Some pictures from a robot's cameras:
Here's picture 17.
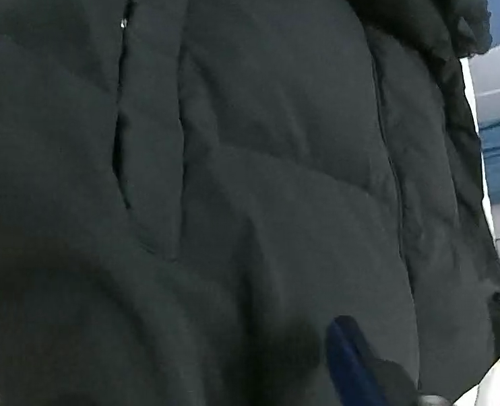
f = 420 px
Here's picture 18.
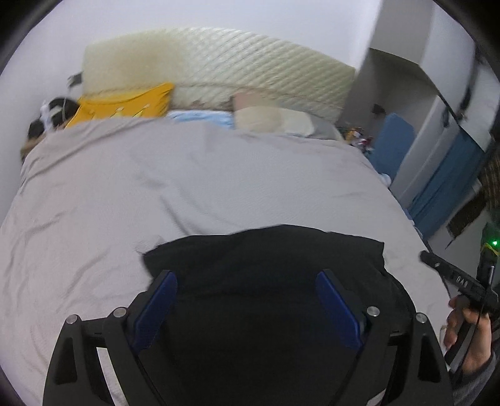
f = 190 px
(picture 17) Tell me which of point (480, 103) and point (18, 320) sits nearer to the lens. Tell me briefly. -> Point (18, 320) sits closer.
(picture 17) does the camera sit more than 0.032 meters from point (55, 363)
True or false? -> True.
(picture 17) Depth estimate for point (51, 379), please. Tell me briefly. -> Looks like 0.072 meters.
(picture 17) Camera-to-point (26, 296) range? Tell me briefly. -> Estimated at 0.076 meters.
